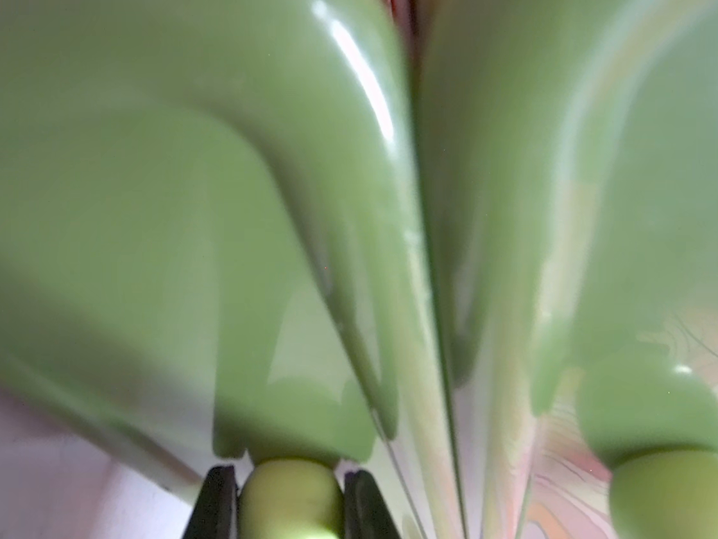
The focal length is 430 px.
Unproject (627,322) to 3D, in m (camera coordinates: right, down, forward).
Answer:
(0.038, 0.007, 0.067)

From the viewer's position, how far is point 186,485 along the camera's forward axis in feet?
0.336

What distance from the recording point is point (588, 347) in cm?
7.2

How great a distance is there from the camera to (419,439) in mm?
92

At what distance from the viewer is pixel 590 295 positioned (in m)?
0.063

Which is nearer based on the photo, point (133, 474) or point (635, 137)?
point (635, 137)

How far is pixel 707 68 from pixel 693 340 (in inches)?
1.60

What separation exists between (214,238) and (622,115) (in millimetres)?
46

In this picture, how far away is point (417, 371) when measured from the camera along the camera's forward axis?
0.076 m

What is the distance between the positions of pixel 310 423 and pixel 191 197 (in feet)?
0.176

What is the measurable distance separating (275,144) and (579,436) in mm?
87

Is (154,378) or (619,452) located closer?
(154,378)

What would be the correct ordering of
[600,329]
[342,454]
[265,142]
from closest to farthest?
[265,142] → [600,329] → [342,454]

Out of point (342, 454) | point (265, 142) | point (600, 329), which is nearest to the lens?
point (265, 142)

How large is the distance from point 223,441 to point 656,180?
83mm

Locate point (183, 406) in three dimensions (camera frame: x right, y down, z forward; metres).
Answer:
(-0.033, 0.024, 0.078)

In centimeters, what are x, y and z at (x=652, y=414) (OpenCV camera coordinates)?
(5.4, 2.5, 8.9)

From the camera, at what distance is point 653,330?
0.069 meters

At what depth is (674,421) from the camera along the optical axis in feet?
0.298

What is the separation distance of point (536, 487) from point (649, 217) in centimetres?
8.6

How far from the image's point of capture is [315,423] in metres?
0.086

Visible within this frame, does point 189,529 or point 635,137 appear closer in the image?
point 635,137

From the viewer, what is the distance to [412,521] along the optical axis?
0.125m
